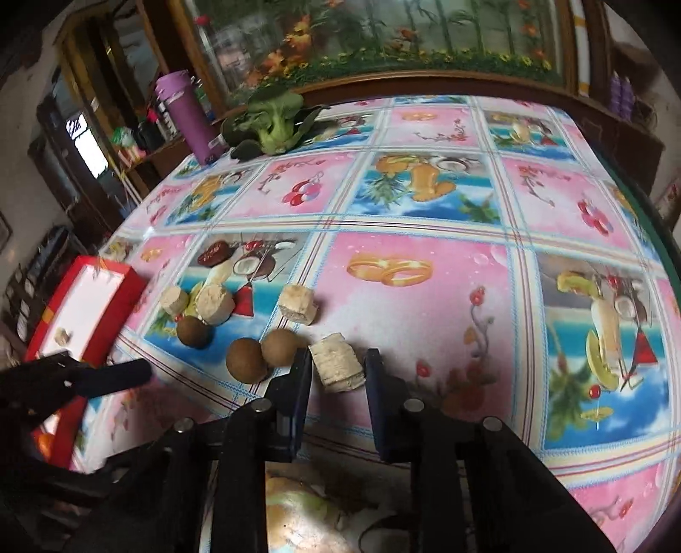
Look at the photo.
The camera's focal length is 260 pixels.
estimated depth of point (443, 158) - 22.7 cm.
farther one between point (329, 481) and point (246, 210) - Point (246, 210).
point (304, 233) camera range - 19.6 cm.
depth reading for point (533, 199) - 16.4 cm.
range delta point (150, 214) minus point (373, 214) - 16.1 cm.
